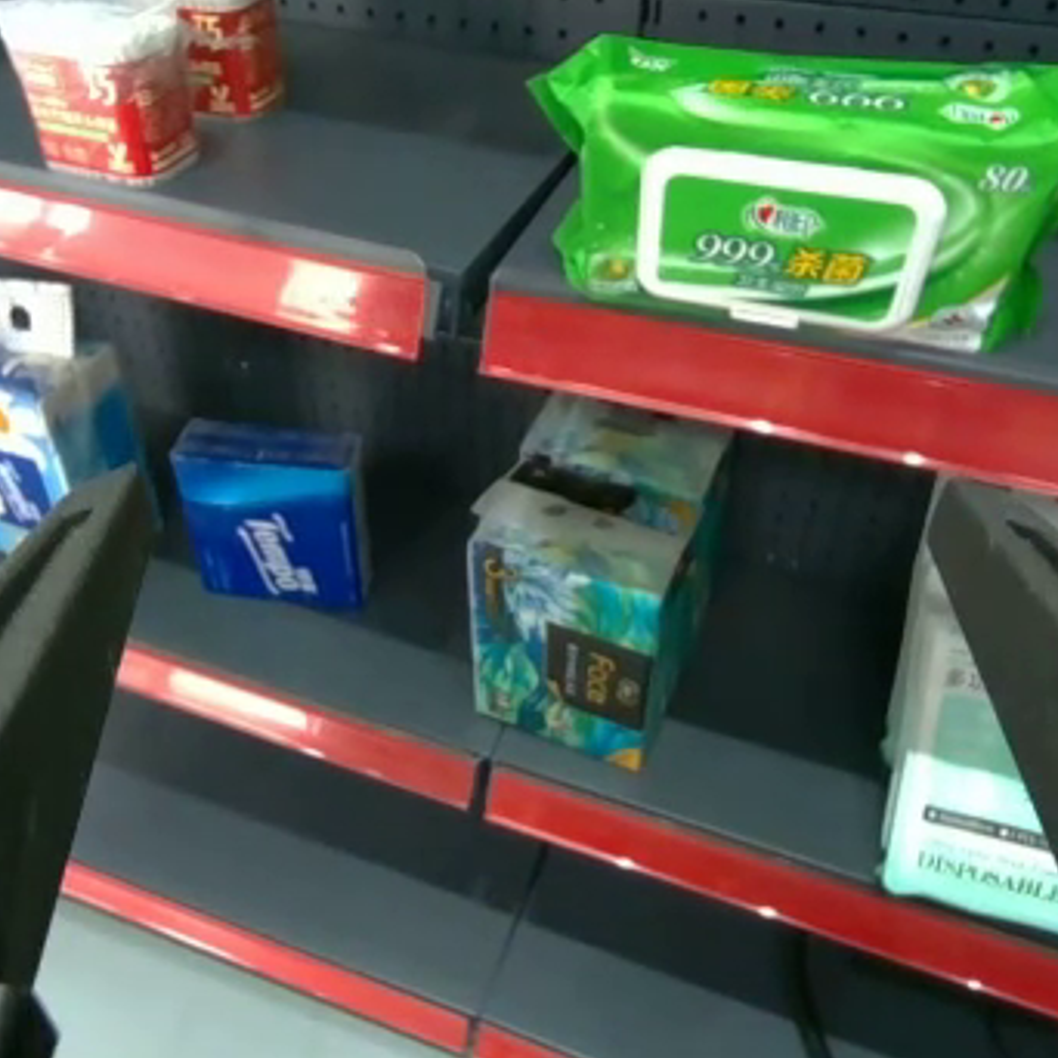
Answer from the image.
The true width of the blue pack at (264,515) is 14.9 cm.
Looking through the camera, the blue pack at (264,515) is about 81.7 cm away.
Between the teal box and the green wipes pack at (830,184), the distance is 30.5 cm.
